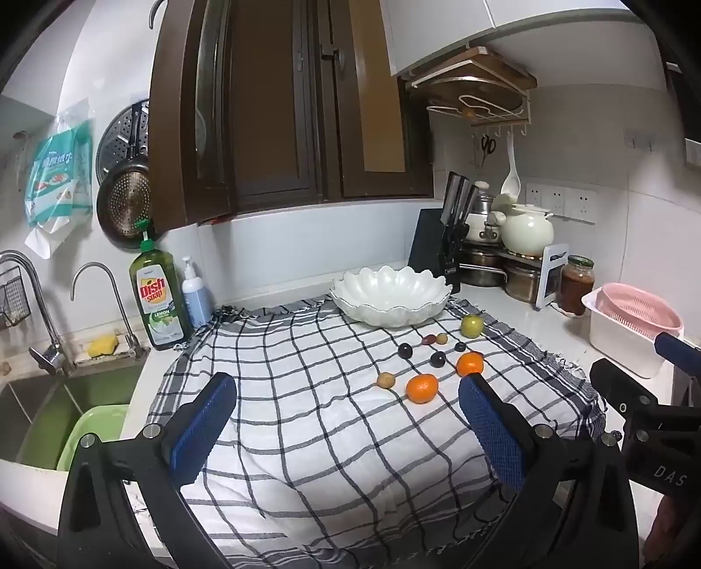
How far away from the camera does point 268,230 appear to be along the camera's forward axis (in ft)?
2.133

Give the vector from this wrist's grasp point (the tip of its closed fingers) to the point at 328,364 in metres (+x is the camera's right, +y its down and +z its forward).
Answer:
(-0.033, 0.083, 0.333)

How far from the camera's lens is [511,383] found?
14.16 inches

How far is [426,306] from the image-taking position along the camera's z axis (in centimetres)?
50.6

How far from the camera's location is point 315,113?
0.684 metres

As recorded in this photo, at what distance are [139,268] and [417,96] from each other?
2.671 feet

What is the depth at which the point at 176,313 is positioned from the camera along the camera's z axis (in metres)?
0.516

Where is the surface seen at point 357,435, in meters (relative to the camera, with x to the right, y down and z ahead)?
(0.013, 0.176, 0.311)

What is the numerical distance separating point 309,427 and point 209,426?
28.0 centimetres

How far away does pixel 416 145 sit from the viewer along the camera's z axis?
80.4cm

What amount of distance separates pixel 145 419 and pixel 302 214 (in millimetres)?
588

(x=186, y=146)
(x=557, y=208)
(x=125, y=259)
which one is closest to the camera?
(x=186, y=146)

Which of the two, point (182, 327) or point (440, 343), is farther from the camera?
point (182, 327)

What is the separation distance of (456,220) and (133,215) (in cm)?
78.8

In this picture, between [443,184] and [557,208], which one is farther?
[443,184]

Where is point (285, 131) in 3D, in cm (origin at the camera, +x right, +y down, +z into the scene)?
(-19.2, -51.5, 70.3)

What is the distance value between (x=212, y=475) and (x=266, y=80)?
3.203 feet

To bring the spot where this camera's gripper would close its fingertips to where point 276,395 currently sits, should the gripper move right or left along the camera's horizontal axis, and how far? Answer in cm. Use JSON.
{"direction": "left", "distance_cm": 11.0}

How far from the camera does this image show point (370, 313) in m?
0.519

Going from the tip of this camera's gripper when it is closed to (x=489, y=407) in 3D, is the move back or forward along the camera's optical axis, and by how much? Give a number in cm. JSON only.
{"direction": "back", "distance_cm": 4.9}

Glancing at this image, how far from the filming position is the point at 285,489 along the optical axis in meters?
0.233

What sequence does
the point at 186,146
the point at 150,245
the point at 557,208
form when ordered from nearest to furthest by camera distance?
the point at 186,146 → the point at 150,245 → the point at 557,208

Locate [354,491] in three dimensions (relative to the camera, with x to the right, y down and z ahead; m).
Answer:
(0.007, 0.208, 0.233)

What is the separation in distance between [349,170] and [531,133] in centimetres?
61.0

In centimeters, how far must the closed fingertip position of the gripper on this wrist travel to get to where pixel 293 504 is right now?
20.8

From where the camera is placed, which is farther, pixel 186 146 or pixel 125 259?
pixel 125 259

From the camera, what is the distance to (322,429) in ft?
1.065
